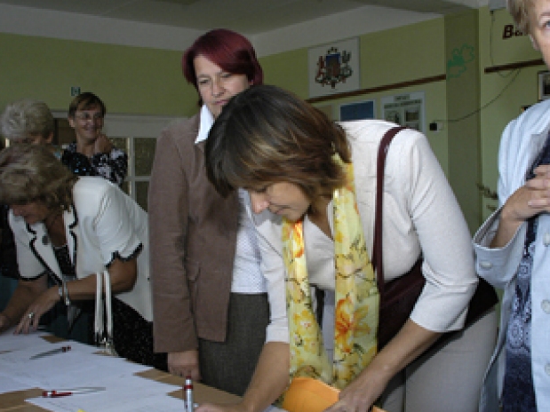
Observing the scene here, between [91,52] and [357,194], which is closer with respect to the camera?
[357,194]

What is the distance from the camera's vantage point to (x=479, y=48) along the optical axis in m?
6.37

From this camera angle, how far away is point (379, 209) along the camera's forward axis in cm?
146

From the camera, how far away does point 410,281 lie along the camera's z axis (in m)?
1.52

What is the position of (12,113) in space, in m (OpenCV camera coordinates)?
(-1.19, -0.42, 3.26)

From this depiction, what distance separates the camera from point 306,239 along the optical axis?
61.3 inches

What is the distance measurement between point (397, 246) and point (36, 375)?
1.11 m

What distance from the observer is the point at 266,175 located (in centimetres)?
135

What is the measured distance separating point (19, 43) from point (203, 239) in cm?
565

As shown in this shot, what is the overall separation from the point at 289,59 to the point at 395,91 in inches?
65.0

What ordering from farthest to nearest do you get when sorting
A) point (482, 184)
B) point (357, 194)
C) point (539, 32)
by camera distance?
point (482, 184) → point (357, 194) → point (539, 32)

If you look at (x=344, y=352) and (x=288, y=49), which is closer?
(x=344, y=352)

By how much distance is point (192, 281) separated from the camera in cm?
208

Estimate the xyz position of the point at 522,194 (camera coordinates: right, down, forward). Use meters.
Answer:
(0.42, -0.02, 1.19)

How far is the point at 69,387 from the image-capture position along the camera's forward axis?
180 cm

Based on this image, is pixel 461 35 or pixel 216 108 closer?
pixel 216 108

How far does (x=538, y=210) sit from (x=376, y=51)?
6.27 metres

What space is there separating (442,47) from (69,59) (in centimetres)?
370

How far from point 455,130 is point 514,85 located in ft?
2.20

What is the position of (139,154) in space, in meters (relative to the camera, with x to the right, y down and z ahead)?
(-1.51, -0.57, 7.96)

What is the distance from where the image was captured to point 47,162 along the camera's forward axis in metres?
2.48

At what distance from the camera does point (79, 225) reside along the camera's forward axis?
2.50 m

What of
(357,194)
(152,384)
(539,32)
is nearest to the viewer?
(539,32)
